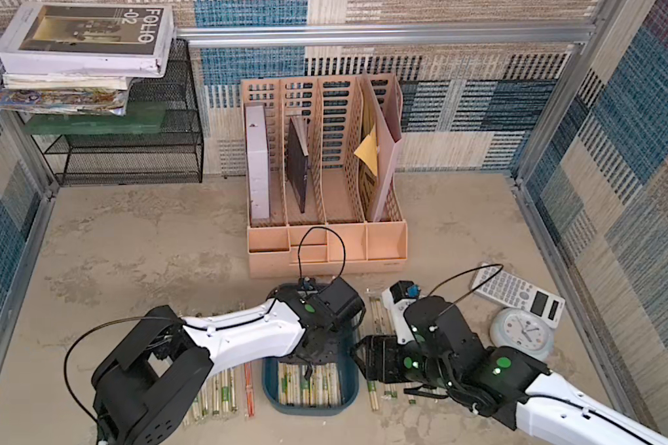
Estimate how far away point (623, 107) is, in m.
0.921
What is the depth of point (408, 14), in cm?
95.3
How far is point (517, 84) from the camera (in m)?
1.085
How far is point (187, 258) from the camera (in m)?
1.089
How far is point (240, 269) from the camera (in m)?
1.052
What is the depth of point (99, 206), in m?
1.192
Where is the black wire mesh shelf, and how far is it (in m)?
(175, 156), 1.221 m
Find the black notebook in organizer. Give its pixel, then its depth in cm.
(297, 155), 103.6 cm
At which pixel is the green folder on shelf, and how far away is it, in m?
(133, 122), 0.964 m
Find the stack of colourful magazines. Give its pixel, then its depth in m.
(59, 94), 0.843 m
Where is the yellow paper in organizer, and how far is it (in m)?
(367, 151), 0.903 m
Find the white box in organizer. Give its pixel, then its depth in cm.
(256, 117), 105.8 cm
